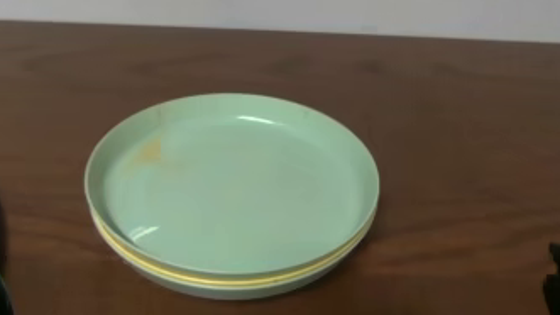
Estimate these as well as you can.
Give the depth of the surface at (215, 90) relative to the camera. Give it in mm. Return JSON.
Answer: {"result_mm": 485}
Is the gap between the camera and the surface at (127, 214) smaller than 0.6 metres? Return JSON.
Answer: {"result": true}
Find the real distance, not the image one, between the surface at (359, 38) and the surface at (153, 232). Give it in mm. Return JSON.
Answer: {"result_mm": 350}
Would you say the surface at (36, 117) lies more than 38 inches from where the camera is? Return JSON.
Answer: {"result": false}
